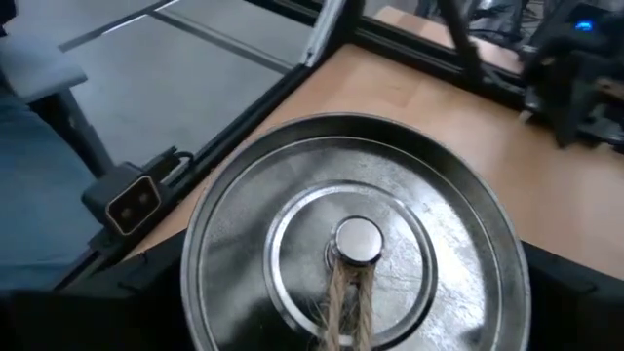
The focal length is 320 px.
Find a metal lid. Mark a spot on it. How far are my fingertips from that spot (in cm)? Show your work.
Where the fingertips would meet: at (341, 228), depth: about 10.9 cm
Metal lid: at (356, 243), depth: about 7.5 cm
Forward = object depth - fingertip depth = 7.5 - 10.9 = -3.4 cm
Right of the fingertips: about 0.0 cm
Down from the fingertips: about -0.2 cm
Straight-line distance = sqrt(forward^2 + right^2 + down^2) = sqrt((-3.4)^2 + 0.0^2 + (-0.2)^2) = 3.4 cm
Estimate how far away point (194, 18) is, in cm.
202.9
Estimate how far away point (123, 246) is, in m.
0.268
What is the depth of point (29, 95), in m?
0.423
